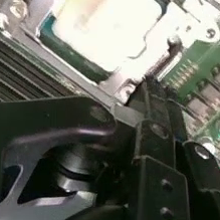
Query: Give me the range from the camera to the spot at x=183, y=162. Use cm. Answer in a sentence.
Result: The spot at x=183, y=162 is at a depth of 11.7 cm.
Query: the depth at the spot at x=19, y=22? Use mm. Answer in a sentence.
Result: The depth of the spot at x=19, y=22 is 201 mm.
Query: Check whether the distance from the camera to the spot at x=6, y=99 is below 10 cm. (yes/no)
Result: No.
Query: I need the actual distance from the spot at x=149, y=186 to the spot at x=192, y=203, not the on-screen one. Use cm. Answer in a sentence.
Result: A string stretched from the spot at x=149, y=186 to the spot at x=192, y=203 would measure 2.3 cm.
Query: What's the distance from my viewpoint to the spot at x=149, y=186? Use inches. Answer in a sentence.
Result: Along the camera's viewing axis, the spot at x=149, y=186 is 3.4 in out.
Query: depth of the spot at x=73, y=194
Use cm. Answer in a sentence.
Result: The distance between the lens and the spot at x=73, y=194 is 11.0 cm.
